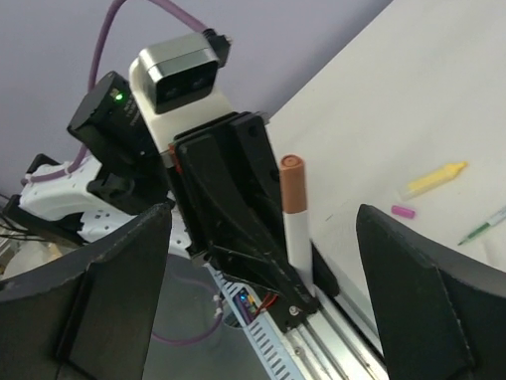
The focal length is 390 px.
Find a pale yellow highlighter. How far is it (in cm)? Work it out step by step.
Pixel: (419, 186)
Opposite edges: (401, 195), (467, 163)
Size in pixels = √((467 − 401)² + (195 − 163)²) = 73 px
True size ≈ 10.1 cm
Distance = focal length × true size ÷ size in pixels = 390 × 10.1 ÷ 73 = 54.0 cm
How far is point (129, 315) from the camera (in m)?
0.105
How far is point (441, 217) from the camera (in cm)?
53.0
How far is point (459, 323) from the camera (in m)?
0.071
